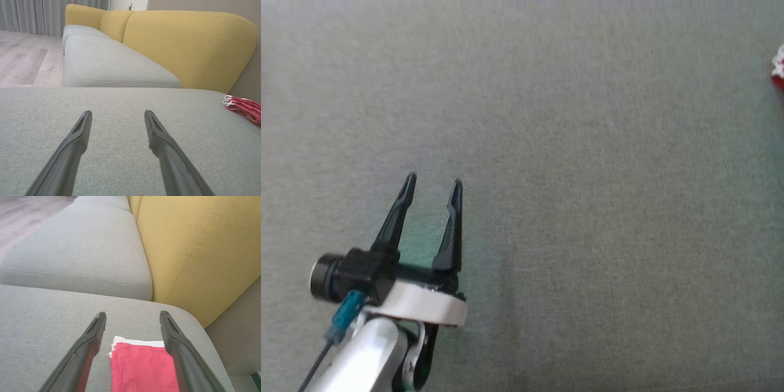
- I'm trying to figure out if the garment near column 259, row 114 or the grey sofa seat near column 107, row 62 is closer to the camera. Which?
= garment
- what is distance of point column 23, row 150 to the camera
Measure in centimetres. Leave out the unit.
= 15
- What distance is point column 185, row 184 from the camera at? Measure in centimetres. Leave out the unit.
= 5
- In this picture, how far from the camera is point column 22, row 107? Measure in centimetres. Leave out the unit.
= 22
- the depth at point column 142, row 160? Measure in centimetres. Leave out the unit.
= 18
